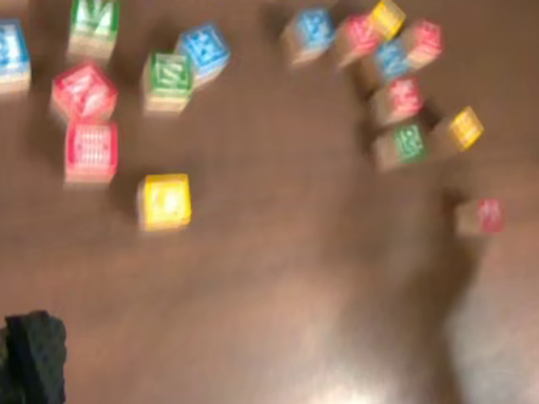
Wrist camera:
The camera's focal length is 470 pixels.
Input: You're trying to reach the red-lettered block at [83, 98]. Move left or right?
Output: left
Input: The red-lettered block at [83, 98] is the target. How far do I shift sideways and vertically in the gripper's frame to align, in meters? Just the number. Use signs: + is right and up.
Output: [-0.144, -0.024]
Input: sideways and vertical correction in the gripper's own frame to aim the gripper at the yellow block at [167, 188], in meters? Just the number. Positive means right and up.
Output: [-0.090, -0.086]
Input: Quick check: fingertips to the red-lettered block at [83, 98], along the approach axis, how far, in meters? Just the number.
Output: 0.238
